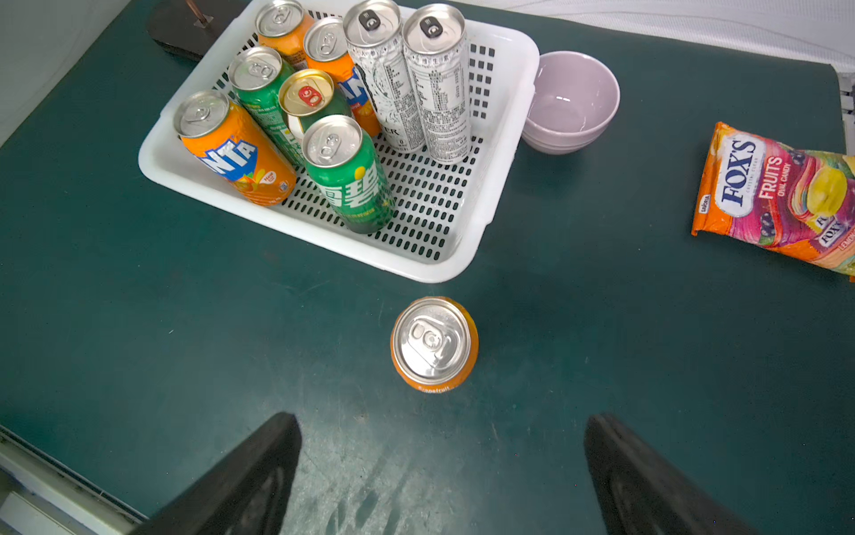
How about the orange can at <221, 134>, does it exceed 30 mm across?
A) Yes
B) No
A
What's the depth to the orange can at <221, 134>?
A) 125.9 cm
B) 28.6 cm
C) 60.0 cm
B
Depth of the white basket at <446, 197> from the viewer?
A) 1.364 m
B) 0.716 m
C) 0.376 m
C
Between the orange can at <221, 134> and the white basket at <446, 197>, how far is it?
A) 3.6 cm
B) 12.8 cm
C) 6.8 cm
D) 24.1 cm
D
